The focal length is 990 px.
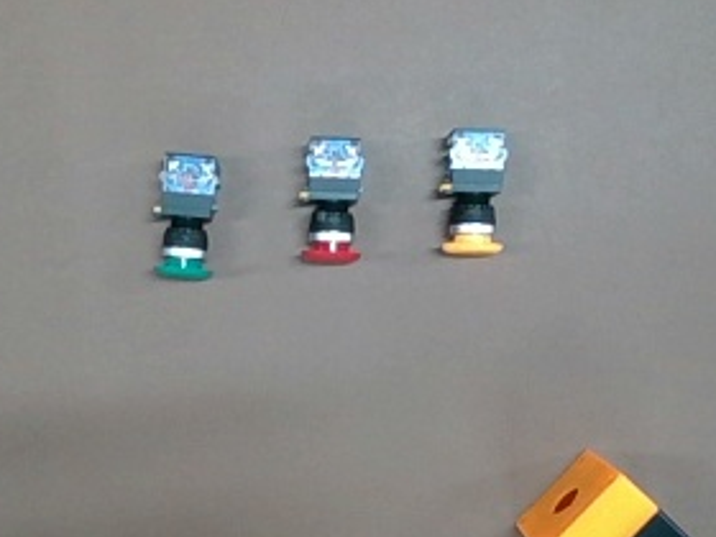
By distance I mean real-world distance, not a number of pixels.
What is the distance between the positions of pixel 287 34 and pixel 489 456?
31.1 cm

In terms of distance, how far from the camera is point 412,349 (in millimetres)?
668

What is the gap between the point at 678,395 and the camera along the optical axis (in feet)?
2.23

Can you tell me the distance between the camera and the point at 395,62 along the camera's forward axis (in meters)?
0.66

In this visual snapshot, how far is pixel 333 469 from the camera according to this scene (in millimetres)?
667

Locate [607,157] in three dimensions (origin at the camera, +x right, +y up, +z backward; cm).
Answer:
(16.3, 7.2, -67.1)

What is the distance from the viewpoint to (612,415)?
2.219 ft

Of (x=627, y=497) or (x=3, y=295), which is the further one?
(x=3, y=295)

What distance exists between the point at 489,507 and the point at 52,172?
37.1 centimetres

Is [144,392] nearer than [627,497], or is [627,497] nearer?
[627,497]

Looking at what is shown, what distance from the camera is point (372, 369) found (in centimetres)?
66.7

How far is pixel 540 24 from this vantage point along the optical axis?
2.184 ft

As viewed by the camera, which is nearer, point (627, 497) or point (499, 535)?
point (627, 497)

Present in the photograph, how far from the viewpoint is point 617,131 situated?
2.201 ft

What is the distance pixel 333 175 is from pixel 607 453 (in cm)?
26.6

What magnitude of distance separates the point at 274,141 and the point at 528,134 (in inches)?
6.54

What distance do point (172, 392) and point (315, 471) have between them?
111 millimetres

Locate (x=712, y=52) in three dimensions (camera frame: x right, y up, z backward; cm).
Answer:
(22.9, 13.9, -67.3)

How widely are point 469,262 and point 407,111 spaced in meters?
0.11

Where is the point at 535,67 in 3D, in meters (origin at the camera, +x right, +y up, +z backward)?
(0.115, 0.129, -0.667)

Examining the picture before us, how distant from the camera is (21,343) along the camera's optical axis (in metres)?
0.65
